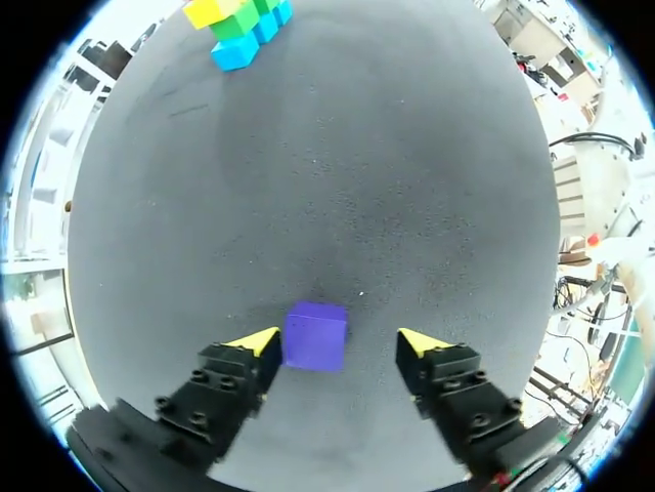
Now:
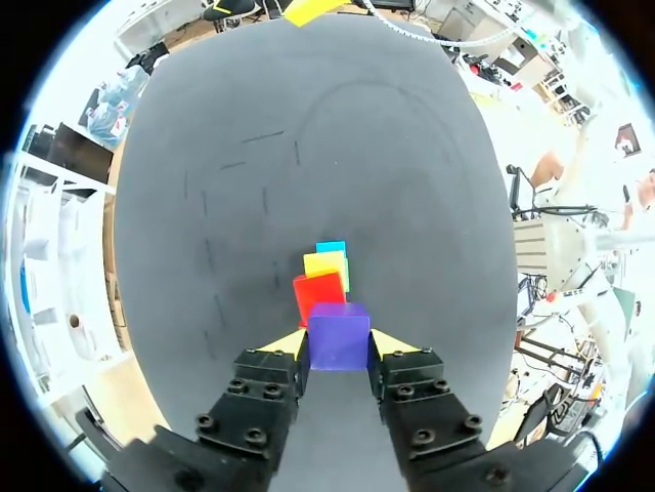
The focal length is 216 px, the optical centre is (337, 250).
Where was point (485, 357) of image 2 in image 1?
[515, 219]
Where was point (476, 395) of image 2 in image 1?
[495, 324]
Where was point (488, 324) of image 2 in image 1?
[509, 150]
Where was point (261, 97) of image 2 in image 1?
out of view
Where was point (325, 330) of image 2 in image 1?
moved
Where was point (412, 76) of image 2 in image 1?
out of view
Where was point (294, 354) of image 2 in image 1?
on the gripper
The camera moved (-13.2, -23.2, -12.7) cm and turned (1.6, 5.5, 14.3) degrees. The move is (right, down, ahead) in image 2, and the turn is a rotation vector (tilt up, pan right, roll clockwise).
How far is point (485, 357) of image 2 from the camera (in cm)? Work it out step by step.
Match in image 1: (515, 219)
Lens distortion: too large to triangulate
Depth ≈ 26.6 cm
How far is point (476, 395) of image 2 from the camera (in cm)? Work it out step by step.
Match in image 1: (495, 324)
Lens distortion: too large to triangulate
Depth ≈ 26.3 cm
